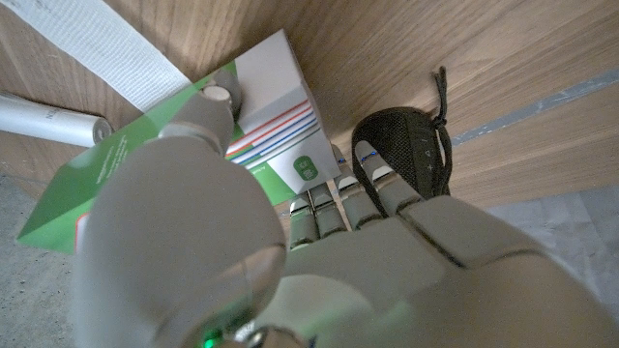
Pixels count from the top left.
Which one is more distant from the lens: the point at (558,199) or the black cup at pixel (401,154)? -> point at (558,199)
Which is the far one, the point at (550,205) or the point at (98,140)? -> point at (550,205)
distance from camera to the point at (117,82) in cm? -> 18.1
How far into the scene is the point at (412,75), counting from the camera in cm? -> 16.2
